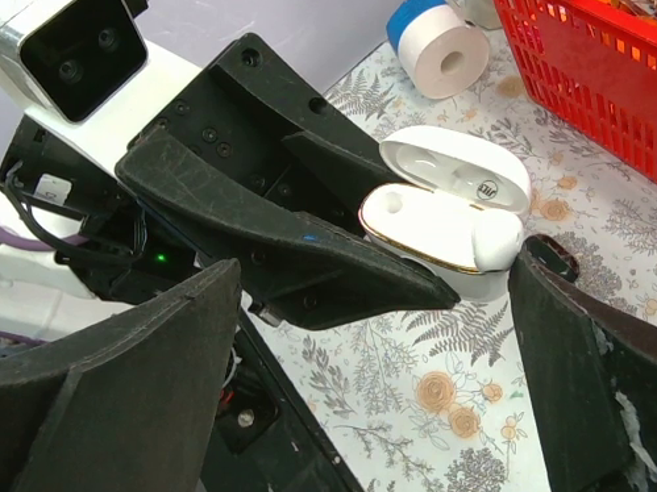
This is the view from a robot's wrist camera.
Prompt: I'm wondering whether the white earbud is less wide than 0.03 m.
Response: yes

Prompt: For the roll, is its width over 0.21 m?
Response: no

Prompt: From end to end, how long is the roll in m? Just the number.
Response: 0.145

Prompt: From the camera, how far is the charging case in m? Just the number.
Response: 0.163

Prompt: Which is farther away in this picture, the roll or the white earbud?
Response: roll

